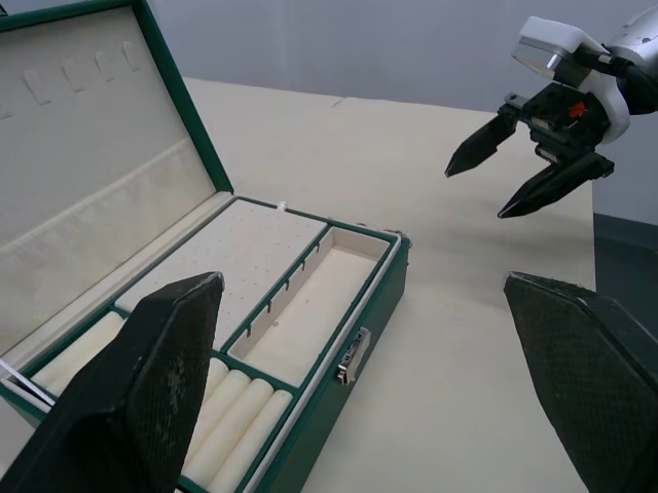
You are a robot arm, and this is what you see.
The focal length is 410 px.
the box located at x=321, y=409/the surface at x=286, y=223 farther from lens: the surface at x=286, y=223
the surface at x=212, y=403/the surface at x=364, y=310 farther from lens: the surface at x=364, y=310
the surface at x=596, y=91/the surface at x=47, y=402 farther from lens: the surface at x=596, y=91
